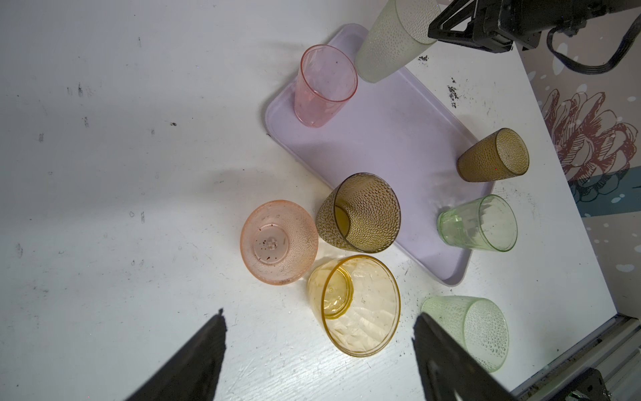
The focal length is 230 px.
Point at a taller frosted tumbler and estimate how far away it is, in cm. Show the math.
Location: (397, 40)
Edges: (374, 24), (421, 53)
Span in the image = √((421 - 374)² + (53 - 24)²) = 55 px
Actual span ≈ 7.5 cm
Distance = focal length · actual span / span in the image = 230 · 7.5 / 55 = 31.4 cm
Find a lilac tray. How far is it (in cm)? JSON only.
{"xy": [395, 135], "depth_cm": 38.4}
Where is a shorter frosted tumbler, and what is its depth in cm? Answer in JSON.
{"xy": [470, 318], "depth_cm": 26.5}
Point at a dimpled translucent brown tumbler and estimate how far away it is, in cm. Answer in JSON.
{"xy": [497, 159], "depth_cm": 33.7}
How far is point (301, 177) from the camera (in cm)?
31.6
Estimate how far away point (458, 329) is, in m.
0.259
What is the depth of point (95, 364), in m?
0.211
